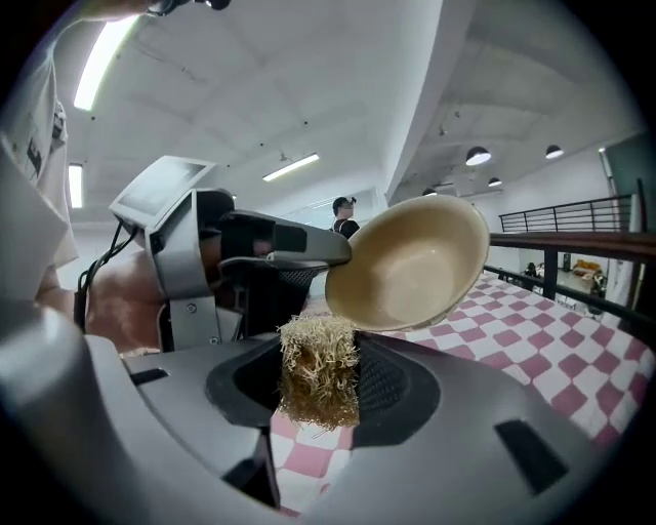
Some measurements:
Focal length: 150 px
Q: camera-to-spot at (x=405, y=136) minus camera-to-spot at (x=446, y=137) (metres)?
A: -1.27 metres.
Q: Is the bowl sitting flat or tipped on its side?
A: The bowl is tipped on its side, with its inside facing the camera.
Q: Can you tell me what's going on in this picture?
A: A gripper holds a bristly, straw-coloured block while another device holds up a beige bowl, above a pink-and-white checked surface in a white room with a person in the background.
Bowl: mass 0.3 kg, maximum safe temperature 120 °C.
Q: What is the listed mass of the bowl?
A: 0.3 kg
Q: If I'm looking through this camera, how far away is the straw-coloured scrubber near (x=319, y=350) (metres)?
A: 0.05 metres.
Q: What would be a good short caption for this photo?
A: Gripper with a bristly block and bowl
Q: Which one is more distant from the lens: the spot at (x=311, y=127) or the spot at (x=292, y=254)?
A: The spot at (x=311, y=127).
